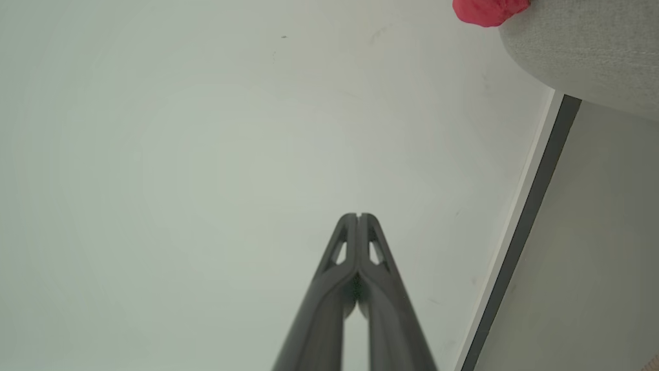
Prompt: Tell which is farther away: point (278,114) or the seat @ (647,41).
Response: point (278,114)

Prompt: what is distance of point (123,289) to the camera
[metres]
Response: 0.819 metres

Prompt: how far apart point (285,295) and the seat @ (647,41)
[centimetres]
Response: 80.8 centimetres

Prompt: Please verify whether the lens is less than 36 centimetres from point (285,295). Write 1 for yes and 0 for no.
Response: 0

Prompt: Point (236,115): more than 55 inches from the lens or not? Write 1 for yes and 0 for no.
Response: 0

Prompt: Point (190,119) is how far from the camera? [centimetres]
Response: 64.0 centimetres

